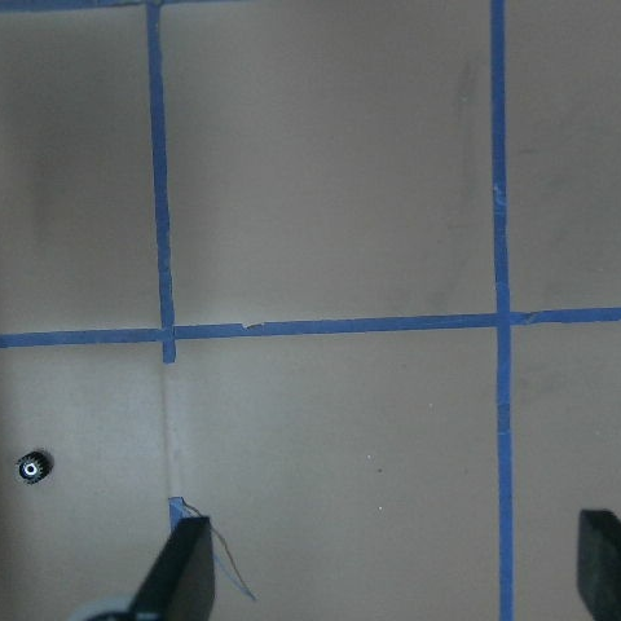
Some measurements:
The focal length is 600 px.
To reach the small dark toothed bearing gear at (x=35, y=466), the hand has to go left.
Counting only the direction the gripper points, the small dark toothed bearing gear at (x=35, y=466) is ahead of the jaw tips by 0.274 metres.
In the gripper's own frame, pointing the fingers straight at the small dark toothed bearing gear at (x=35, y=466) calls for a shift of 0.243 metres left and 0.088 metres down.
